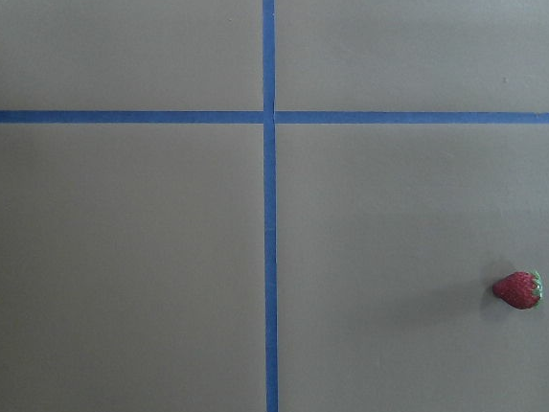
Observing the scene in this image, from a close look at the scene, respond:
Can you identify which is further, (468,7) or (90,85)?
(468,7)

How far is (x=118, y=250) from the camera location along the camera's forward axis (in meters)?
0.363

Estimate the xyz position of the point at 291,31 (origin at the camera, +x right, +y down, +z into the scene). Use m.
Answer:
(0.014, -0.145, 0.368)

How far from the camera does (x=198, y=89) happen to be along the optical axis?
1.189 ft

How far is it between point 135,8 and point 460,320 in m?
0.381

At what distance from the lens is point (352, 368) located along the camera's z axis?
0.389 metres

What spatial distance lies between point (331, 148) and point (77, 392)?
0.292 metres

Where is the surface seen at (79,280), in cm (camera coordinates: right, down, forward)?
(-15.9, 6.1, 36.0)

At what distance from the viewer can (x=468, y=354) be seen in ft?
1.311

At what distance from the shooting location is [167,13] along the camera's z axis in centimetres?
35.7

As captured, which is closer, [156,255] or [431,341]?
[156,255]

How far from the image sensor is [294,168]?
0.374m

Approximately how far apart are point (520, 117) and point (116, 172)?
349mm

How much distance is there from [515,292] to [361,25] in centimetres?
25.7

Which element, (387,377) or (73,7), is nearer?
(73,7)

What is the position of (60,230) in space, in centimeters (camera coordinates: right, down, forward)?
(-17.3, 2.0, 35.7)

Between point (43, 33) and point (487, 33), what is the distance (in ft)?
1.212

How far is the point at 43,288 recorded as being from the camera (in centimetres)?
35.8

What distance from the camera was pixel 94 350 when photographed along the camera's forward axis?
365mm

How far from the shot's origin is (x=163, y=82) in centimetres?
35.9

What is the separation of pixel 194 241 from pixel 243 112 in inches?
4.51
